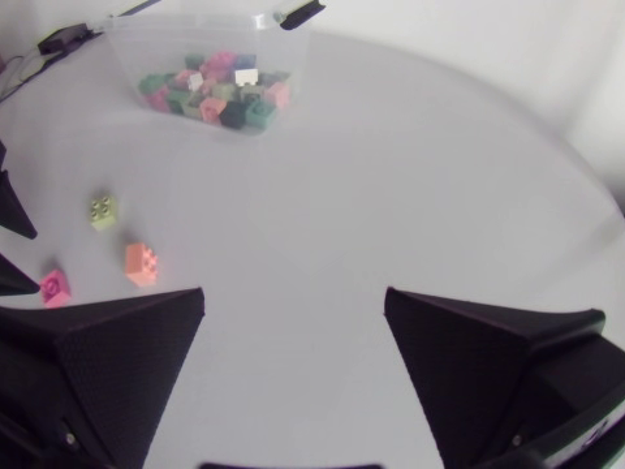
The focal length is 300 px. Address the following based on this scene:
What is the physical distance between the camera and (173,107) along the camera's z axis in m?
0.369

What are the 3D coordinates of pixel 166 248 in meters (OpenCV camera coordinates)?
(-0.153, 0.016, 0.283)

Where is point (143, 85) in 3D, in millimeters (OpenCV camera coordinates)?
(-247, -218, 344)

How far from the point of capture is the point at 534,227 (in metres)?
0.331

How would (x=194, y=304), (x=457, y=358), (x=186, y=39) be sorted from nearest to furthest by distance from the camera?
(x=457, y=358)
(x=194, y=304)
(x=186, y=39)

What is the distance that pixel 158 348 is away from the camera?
0.076 m

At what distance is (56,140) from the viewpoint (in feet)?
1.181

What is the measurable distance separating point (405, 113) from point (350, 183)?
179mm

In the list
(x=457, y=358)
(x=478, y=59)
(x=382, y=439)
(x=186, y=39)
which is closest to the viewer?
(x=457, y=358)

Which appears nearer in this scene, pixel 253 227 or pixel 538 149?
pixel 253 227

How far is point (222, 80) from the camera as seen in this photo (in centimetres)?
29.4

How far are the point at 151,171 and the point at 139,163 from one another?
2.8 centimetres

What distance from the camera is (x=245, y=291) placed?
0.883 feet

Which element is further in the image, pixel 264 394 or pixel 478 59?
pixel 478 59

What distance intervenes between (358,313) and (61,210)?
0.395 m

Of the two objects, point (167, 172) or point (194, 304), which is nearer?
point (194, 304)

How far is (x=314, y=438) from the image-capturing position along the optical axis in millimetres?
207

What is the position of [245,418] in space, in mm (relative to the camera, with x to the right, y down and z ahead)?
(-54, 157, 212)

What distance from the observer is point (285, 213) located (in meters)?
0.315

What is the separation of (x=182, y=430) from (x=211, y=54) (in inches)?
14.47

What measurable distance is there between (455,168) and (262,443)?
1.290 ft

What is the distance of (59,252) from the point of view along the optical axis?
0.265 m

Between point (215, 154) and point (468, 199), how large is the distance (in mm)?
328
